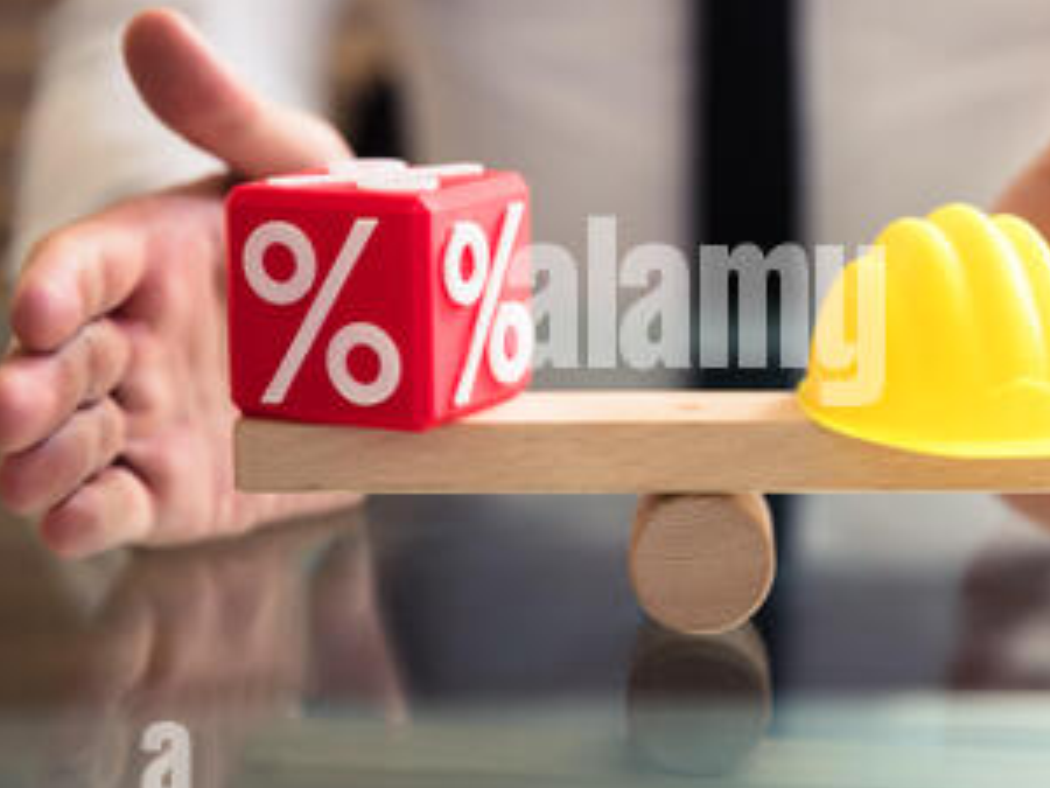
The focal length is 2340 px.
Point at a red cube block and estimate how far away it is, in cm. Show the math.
Pixel: (379, 295)
Endpoints: (229, 313), (530, 274)
Apparent span = √((530 − 229)² + (313 − 274)²) = 304 px
True span ≈ 5.0 cm
Distance = focal length × true span / apparent span = 2340 × 5.0 / 304 = 38.5 cm
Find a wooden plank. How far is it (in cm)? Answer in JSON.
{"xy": [635, 450], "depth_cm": 39.9}
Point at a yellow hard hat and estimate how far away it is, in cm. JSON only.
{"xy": [967, 344], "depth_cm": 39.2}
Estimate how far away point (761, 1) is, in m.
0.526
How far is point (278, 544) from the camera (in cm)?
46.4
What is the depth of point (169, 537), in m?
0.457
